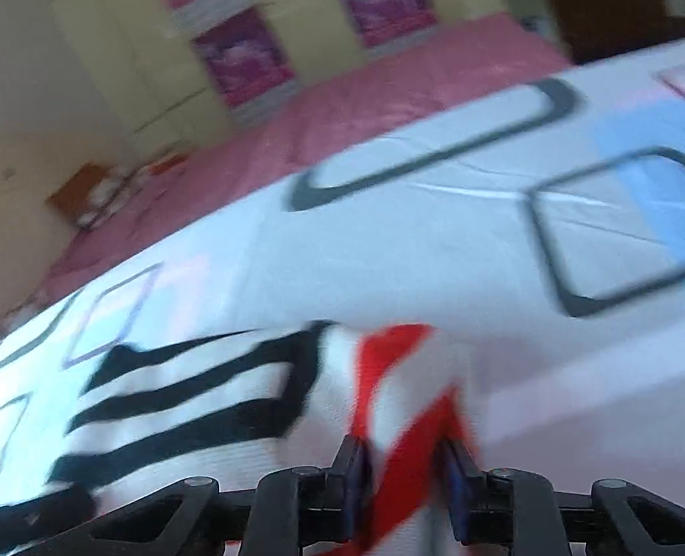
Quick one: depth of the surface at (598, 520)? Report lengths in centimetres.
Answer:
~7.0 cm
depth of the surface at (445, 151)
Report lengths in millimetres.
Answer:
~388 mm
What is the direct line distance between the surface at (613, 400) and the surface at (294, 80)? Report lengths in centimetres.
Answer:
~247.2 cm
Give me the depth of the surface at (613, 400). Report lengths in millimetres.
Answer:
~168 mm
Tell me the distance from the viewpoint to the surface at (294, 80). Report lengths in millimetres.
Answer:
~2370 mm
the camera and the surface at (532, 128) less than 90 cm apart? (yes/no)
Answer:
yes
